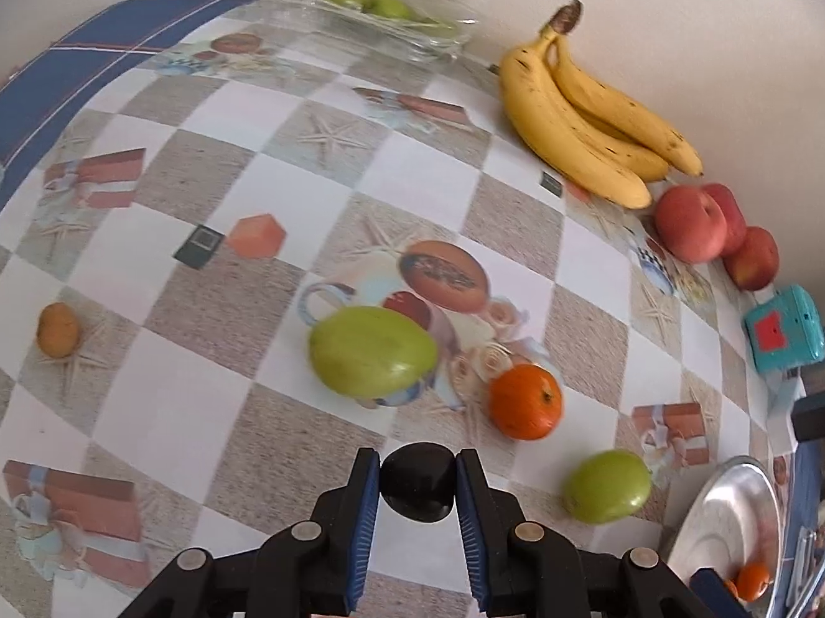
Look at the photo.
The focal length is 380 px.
Operator: For reaching the big green fruit at [369, 354], does the dark fruit at [417, 480] go up or down in the picture?
Options: down | up
Robot: up
Operator: Is the big green fruit at [369, 354] wider than 20 mm across?
Options: No | Yes
Robot: Yes
